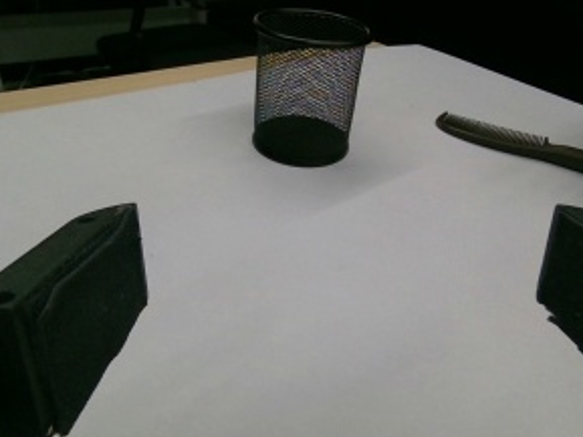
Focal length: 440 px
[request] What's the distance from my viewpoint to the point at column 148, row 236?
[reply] 0.269 m.
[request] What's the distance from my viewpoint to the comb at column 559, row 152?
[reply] 0.390 m.
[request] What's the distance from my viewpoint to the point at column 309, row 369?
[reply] 0.204 m.
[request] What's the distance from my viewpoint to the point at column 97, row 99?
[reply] 0.418 m.
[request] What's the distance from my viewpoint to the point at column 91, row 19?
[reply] 1.536 m.
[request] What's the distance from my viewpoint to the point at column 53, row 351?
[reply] 0.064 m.
